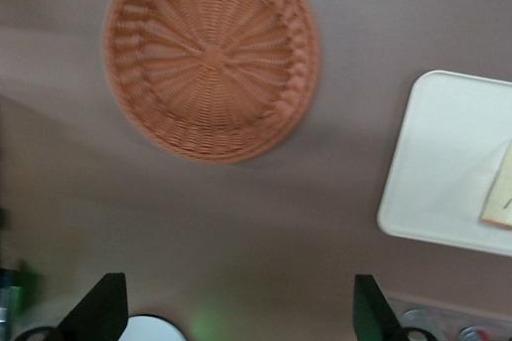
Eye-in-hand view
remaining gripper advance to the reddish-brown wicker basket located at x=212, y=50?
0.414 meters
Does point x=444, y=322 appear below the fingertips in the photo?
yes
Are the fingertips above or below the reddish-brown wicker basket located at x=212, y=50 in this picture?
below
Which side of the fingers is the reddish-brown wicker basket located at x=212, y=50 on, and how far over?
left 0.071 meters
